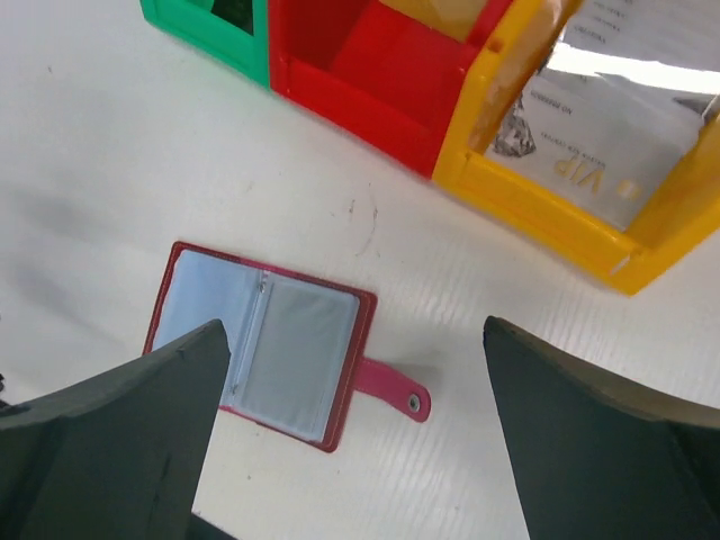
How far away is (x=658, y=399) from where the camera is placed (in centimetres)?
8.0

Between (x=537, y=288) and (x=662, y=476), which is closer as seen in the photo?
(x=662, y=476)

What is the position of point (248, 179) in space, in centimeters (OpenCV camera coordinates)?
(-8.0, -6.8, 31.1)

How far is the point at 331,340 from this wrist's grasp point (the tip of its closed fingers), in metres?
0.130

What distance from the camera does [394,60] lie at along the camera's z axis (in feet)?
0.942

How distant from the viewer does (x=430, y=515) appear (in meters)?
0.260

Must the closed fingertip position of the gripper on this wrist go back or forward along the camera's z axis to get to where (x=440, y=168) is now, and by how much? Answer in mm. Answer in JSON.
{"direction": "forward", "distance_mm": 88}

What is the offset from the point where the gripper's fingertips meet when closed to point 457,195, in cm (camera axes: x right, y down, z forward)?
(5.4, -6.2, 9.3)

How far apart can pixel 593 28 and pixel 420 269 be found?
0.537ft

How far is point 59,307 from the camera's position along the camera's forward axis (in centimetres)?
34.4

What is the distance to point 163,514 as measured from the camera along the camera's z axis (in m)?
0.099

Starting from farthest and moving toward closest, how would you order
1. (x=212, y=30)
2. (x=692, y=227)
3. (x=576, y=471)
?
(x=212, y=30) → (x=692, y=227) → (x=576, y=471)

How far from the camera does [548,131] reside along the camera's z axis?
247 millimetres

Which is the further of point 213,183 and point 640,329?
point 213,183

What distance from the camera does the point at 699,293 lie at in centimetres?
23.5

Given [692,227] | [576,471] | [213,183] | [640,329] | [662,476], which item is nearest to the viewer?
[662,476]

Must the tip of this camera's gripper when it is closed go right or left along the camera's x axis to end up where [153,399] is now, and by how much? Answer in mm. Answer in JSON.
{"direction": "left", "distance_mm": 43}

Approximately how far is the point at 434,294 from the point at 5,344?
0.349m

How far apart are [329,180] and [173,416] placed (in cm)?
21.6

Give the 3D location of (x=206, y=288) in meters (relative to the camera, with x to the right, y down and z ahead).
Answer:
(-0.107, 0.009, 0.302)

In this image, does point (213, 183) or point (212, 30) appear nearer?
point (212, 30)

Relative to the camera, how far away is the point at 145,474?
90 millimetres

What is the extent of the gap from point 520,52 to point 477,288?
12.8 cm

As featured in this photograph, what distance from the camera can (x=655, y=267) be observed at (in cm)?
20.2

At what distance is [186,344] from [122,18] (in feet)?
1.187

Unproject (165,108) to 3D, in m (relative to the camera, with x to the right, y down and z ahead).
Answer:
(-0.150, -0.129, 0.335)

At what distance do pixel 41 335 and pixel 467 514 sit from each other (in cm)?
34.2
